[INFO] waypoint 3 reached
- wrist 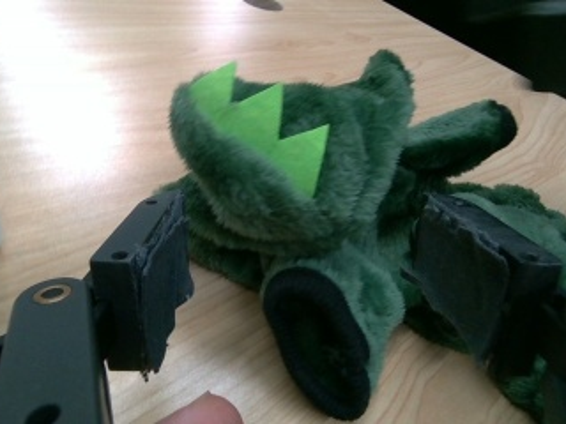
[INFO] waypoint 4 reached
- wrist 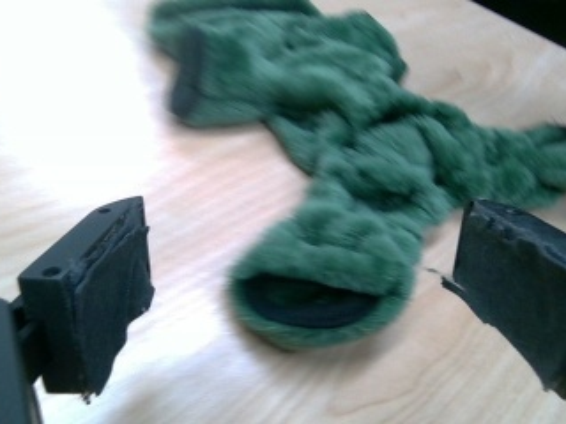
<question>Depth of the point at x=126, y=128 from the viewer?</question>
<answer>20 cm</answer>
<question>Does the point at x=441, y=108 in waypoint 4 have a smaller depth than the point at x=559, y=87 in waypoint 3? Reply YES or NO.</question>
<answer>NO</answer>
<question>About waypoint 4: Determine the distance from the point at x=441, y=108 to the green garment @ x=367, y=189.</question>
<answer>8 cm</answer>
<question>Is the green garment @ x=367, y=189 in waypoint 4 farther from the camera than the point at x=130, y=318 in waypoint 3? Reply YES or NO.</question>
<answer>YES</answer>
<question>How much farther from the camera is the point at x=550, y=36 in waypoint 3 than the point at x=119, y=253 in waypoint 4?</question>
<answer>3 cm</answer>
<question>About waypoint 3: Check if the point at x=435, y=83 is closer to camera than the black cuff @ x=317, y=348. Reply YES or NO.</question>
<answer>NO</answer>
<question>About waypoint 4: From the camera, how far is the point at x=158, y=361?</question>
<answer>13 cm</answer>
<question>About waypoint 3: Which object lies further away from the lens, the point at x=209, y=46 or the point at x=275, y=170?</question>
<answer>the point at x=209, y=46</answer>
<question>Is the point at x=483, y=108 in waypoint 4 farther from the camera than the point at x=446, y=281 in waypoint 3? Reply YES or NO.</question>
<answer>YES</answer>
